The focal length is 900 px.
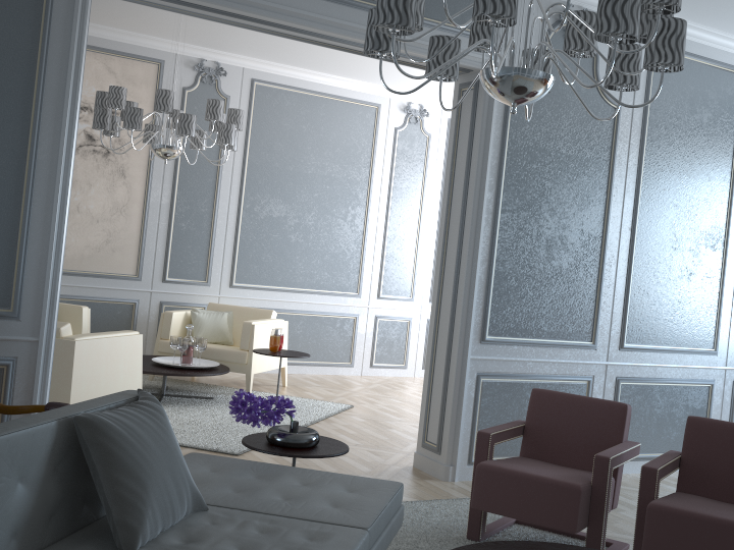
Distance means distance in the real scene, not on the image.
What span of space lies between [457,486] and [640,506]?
1470 millimetres

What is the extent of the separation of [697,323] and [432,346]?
182cm

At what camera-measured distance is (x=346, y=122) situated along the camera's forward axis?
330 inches

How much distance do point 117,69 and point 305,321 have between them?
8.88 ft

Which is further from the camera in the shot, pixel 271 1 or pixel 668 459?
pixel 271 1

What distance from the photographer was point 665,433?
18.1 ft

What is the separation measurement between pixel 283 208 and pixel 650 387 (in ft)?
12.8

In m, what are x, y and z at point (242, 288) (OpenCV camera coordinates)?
(-1.10, 0.12, 8.03)

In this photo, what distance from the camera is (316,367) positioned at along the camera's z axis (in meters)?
8.41

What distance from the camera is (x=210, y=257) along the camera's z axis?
7.86 m

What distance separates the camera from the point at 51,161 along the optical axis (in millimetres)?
3766

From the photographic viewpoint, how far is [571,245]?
5066mm

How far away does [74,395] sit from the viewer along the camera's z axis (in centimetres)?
486

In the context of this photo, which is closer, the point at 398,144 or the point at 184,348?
the point at 184,348

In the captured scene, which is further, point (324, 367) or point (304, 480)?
point (324, 367)

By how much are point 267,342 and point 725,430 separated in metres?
4.18

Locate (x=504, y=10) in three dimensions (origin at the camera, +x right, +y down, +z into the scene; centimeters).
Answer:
(35, -68, 228)

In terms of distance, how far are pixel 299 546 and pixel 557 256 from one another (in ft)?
9.92

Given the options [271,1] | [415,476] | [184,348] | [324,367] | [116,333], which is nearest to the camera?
[271,1]

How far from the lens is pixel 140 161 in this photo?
755cm

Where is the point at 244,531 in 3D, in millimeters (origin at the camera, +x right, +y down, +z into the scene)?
(-330, 692, 2482)

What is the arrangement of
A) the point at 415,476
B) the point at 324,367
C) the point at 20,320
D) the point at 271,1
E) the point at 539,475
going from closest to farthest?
the point at 539,475 < the point at 20,320 < the point at 271,1 < the point at 415,476 < the point at 324,367

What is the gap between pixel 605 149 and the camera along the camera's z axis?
5.13m
